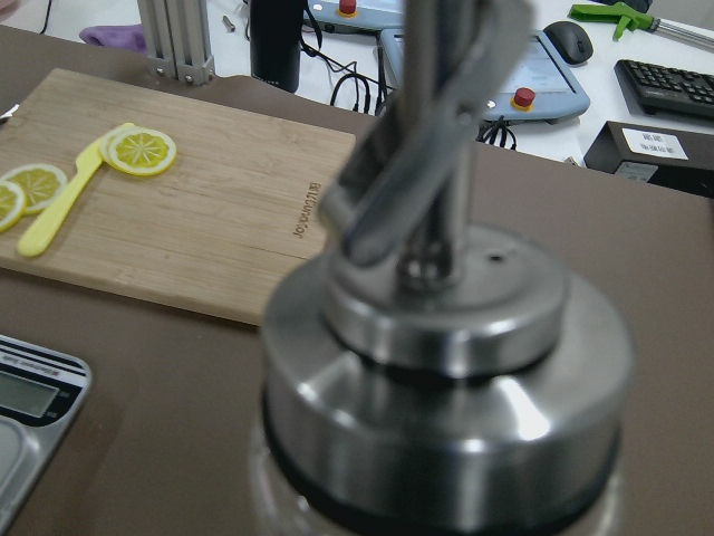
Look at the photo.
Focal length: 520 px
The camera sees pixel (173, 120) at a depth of 52.1 centimeters.
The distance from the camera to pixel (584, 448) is 14.0 centimeters.
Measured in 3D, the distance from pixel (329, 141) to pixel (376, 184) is 41.0 centimeters.
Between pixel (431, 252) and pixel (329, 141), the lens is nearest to pixel (431, 252).
